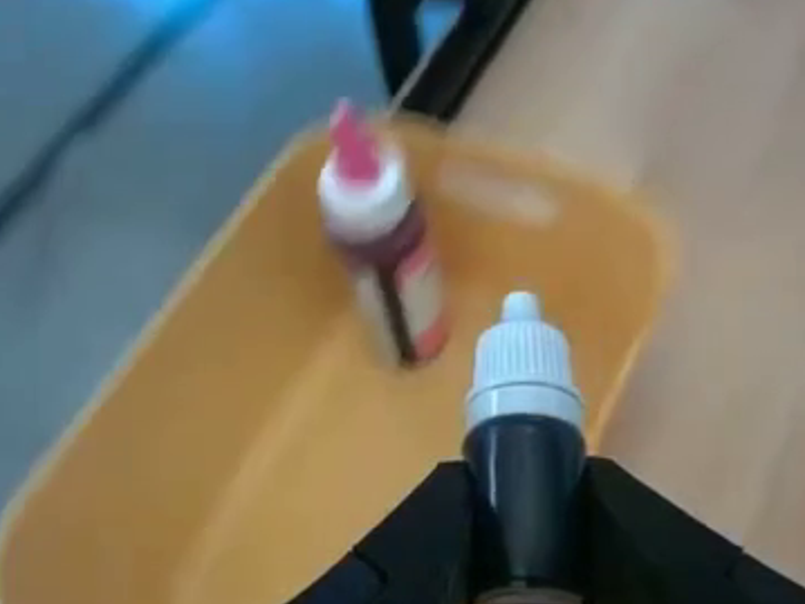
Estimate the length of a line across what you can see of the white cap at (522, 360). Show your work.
True size: about 1.4 cm
Opposite edges: (477, 361), (569, 359)
Apparent size = sqrt((569 - 477)^2 + (361 - 359)^2) = 92 px
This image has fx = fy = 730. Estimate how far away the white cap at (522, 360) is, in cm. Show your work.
Distance = focal length * true size / apparent size = 730 * 1.4 / 92 = 11.1 cm
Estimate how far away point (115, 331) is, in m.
1.39
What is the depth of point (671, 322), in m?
0.30
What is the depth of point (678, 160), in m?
0.34
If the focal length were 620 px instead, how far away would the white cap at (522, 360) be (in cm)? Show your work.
Distance = focal length * true size / apparent size = 620 * 1.4 / 92 = 9.4 cm
